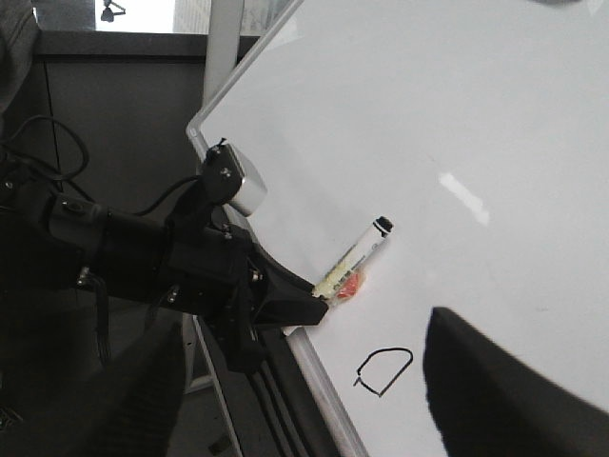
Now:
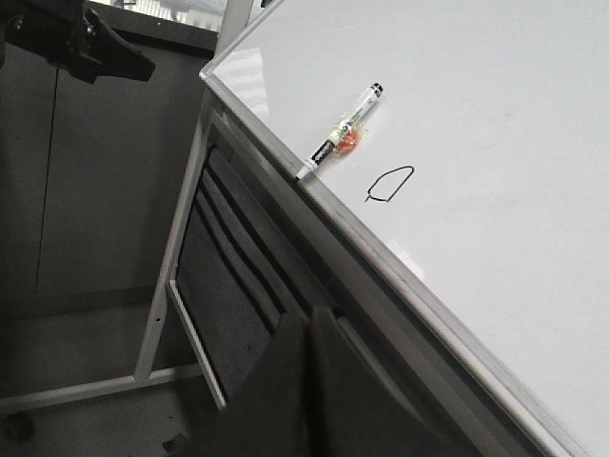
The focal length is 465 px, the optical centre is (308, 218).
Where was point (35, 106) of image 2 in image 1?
[36, 144]
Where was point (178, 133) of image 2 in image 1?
hidden
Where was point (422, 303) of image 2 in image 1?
out of view
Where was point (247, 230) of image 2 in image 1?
hidden
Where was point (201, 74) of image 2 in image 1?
[187, 128]
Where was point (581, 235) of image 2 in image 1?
out of view
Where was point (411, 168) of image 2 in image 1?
[410, 354]
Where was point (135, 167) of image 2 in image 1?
[153, 183]
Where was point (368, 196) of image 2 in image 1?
[358, 379]
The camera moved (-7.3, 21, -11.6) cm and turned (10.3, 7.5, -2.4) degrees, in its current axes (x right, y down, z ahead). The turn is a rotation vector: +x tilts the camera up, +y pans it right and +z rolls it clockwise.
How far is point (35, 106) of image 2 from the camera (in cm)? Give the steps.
Same point in image 1: (36, 144)
Lens distortion: small
Without the rotation = (36, 144) rotated by (-10.3, -7.5, 2.4) degrees = (-46, 212)
Parallax in y = 212 − 106 = 106 px
Pixels from centre = 212 − 218 = -6 px
Depth = (focal length × move down − pixels from centre × move ahead) ÷ parallax = (465 × 21 − (-6) × (-11.6)) ÷ 106 = (9765 − 69.6) ÷ 106 = 9695.4 ÷ 106 = 91.5 cm
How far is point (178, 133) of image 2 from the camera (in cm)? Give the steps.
Same point in image 1: hidden, so can't triangulate
Depth ≈ 111.1 cm
